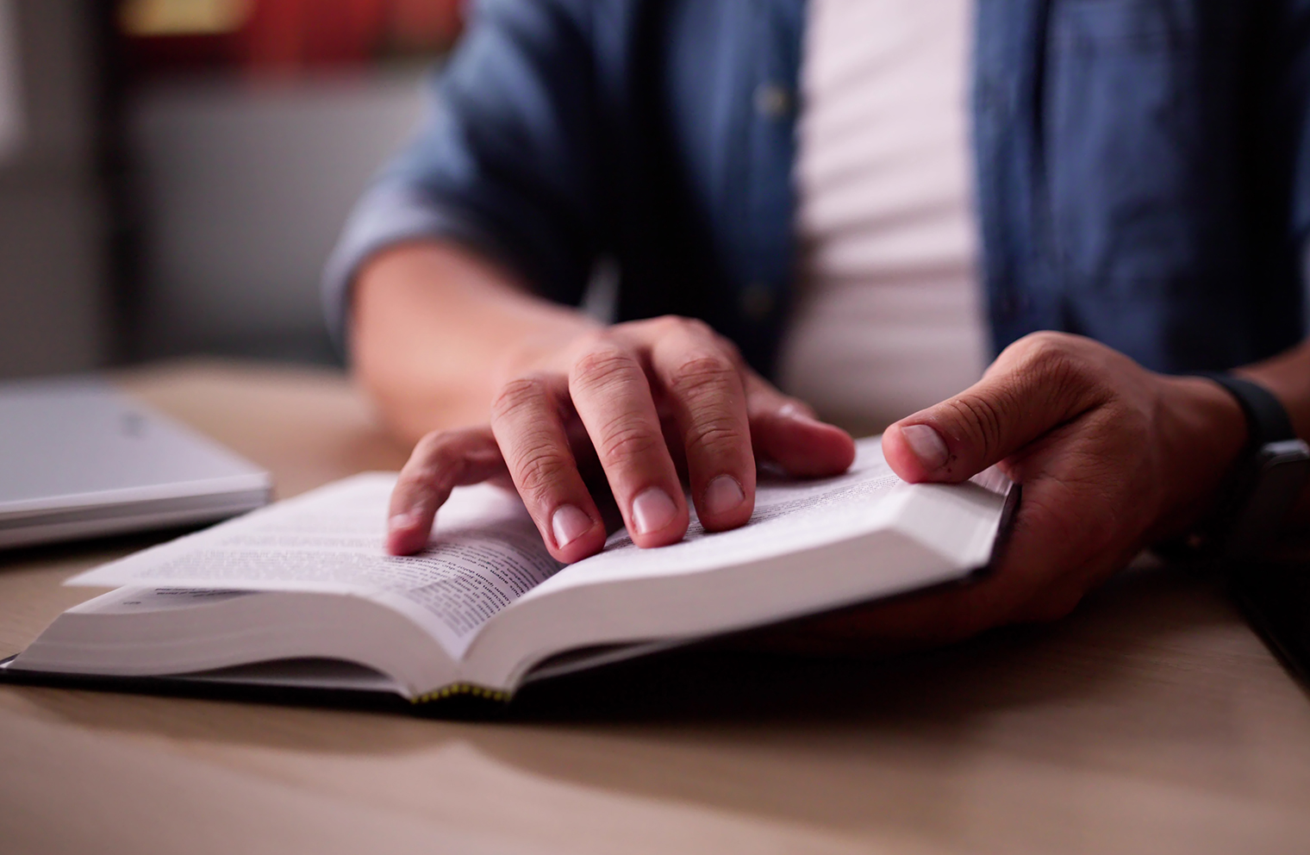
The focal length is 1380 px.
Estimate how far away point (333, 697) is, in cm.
36.0
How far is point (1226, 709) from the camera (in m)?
0.362
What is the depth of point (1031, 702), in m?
0.364
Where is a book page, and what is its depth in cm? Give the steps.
Location: (357, 557)
Edge pixels: (70, 580), (557, 564)
Span in pixels = √((557 - 70)² + (580 - 564)²) = 487 px
Actual span ≈ 14.0 cm
Distance from the camera = focal length · actual span / span in pixels = 1380 · 14.0 / 487 = 39.7 cm
